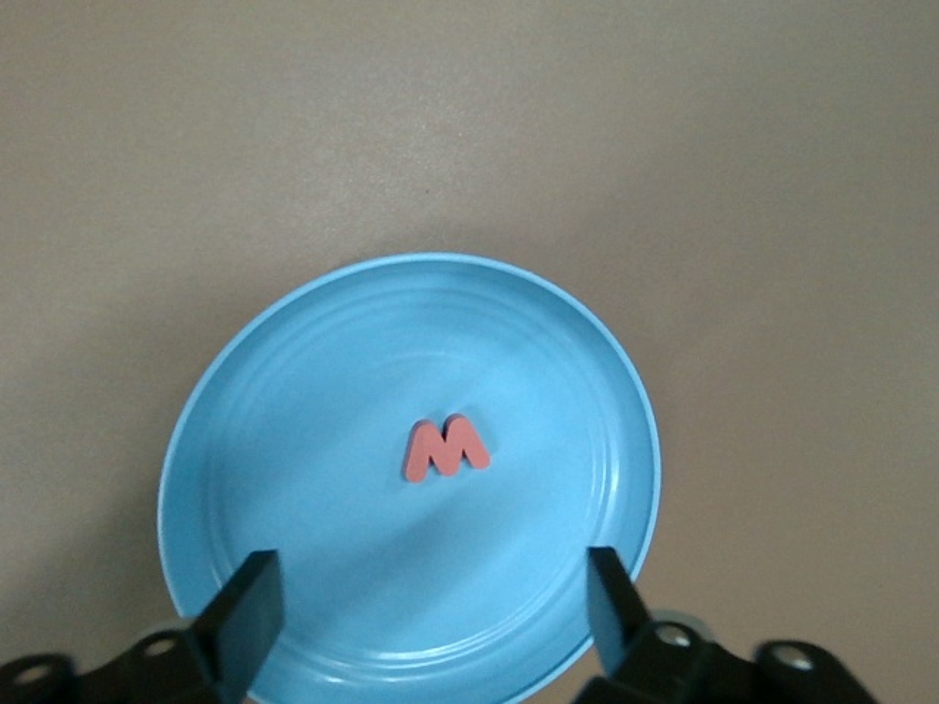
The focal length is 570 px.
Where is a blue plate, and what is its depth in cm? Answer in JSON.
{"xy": [294, 440], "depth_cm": 22.3}
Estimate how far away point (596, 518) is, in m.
0.256
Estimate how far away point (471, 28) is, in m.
0.221
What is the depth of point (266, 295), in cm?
21.8
